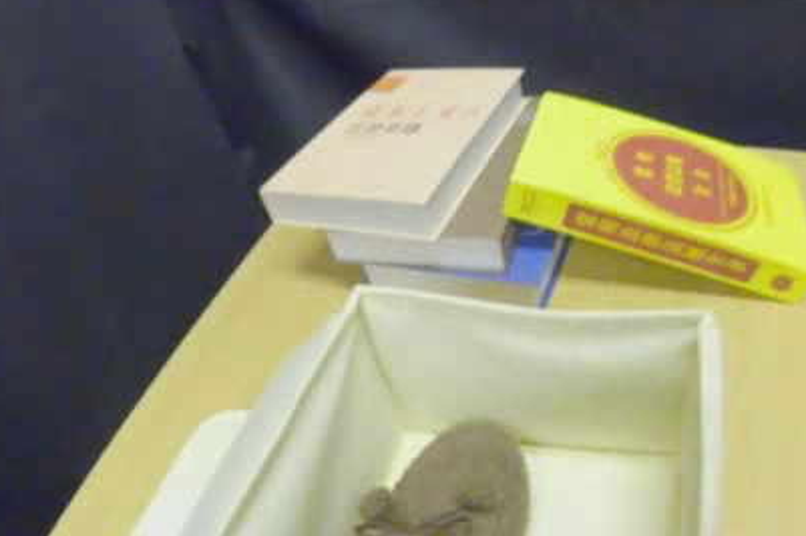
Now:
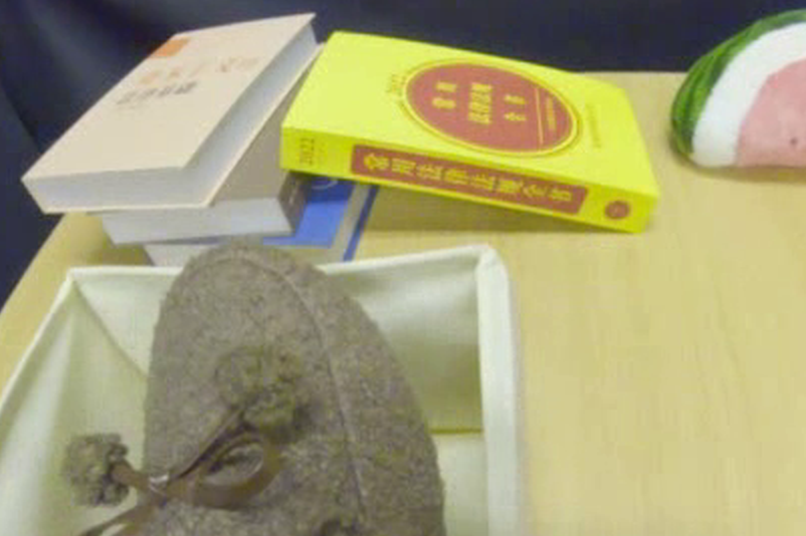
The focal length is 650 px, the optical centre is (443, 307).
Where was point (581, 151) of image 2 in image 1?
[756, 227]
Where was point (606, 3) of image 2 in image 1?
[780, 81]
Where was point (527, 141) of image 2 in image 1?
[712, 214]
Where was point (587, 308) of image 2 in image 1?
[750, 364]
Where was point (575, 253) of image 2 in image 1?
[742, 316]
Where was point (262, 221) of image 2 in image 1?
[481, 258]
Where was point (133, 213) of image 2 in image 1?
[361, 236]
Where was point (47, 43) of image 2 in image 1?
[254, 59]
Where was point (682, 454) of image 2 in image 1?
out of view
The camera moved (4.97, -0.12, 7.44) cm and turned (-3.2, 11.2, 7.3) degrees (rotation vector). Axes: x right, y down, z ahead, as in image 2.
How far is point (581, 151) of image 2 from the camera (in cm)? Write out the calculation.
Match in image 1: (756, 227)
Lens distortion: too large to triangulate
Depth ≈ 45.4 cm
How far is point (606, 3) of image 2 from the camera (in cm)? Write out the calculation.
Match in image 1: (780, 81)
Lens distortion: too large to triangulate
Depth ≈ 67.1 cm
